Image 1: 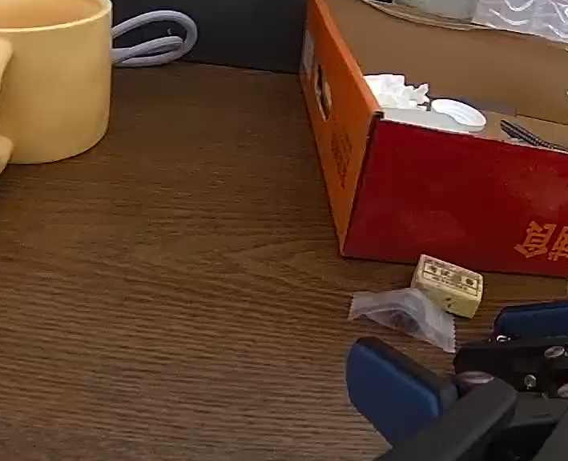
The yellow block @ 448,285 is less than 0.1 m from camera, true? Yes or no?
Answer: No
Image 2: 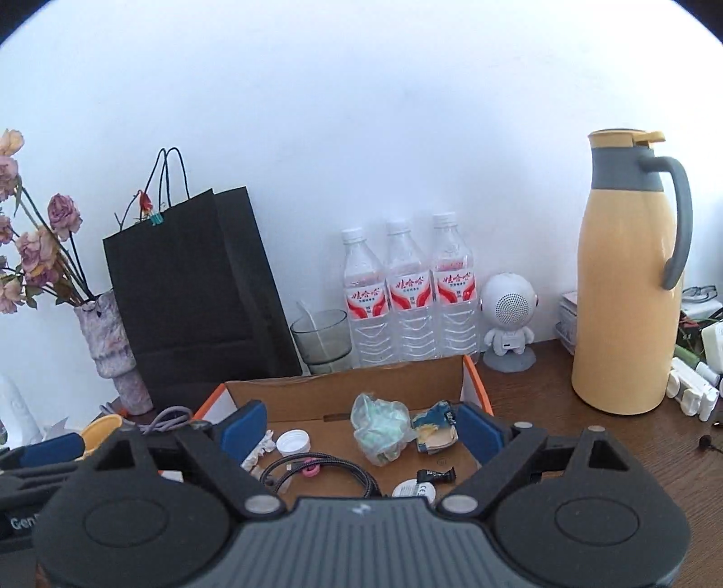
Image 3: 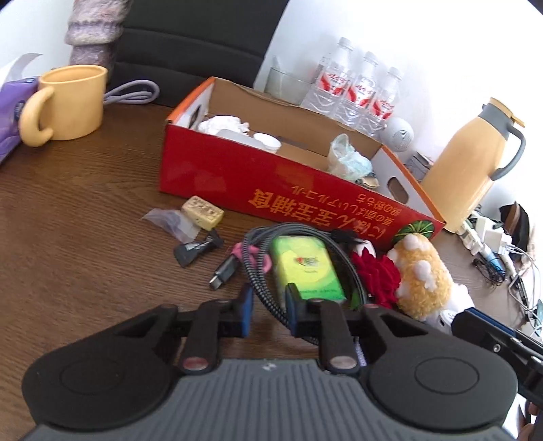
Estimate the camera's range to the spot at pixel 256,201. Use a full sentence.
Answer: From the viewpoint of this photo, the spot at pixel 256,201 is 0.235 m away.
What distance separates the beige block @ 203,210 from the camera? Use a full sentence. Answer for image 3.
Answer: The range from the camera to the beige block @ 203,210 is 0.212 m.
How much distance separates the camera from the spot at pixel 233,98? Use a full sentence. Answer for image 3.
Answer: Judging by eye, the spot at pixel 233,98 is 0.369 m from the camera.
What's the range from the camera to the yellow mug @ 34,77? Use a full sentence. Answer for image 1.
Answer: Looking through the camera, the yellow mug @ 34,77 is about 0.267 m away.
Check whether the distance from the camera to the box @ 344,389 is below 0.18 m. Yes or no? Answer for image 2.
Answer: No
